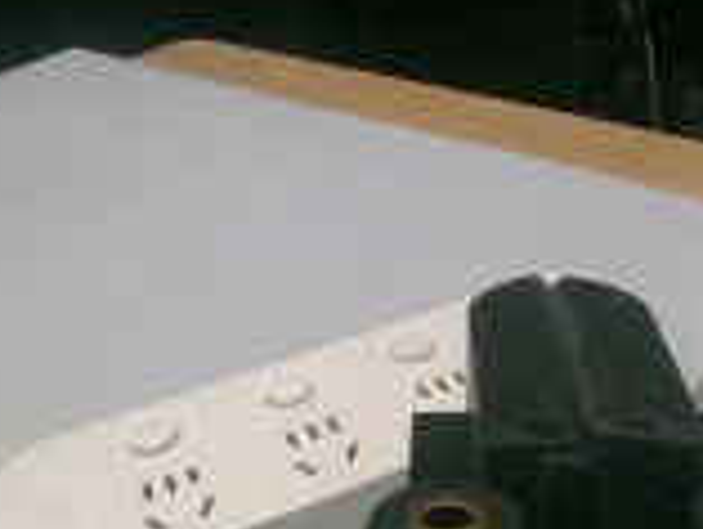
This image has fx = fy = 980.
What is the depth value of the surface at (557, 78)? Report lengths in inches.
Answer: I'd estimate 73.5in.
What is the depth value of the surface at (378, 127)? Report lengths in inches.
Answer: I'd estimate 22.1in.
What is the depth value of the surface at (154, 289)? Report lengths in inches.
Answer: I'd estimate 16.9in.
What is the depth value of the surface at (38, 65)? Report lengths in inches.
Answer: I'd estimate 28.8in.
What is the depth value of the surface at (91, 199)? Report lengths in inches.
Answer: I'd estimate 20.5in.
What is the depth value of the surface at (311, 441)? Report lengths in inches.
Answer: I'd estimate 11.2in.
